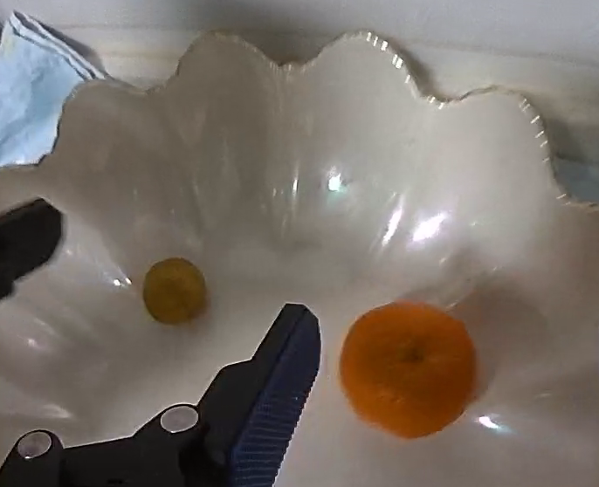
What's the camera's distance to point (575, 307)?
15.1 cm

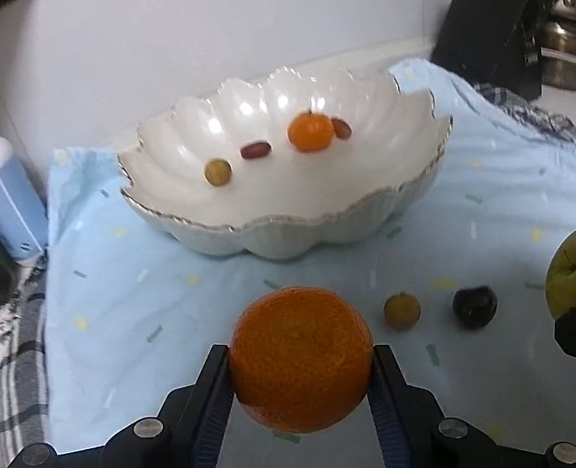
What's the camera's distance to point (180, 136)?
39.1 cm

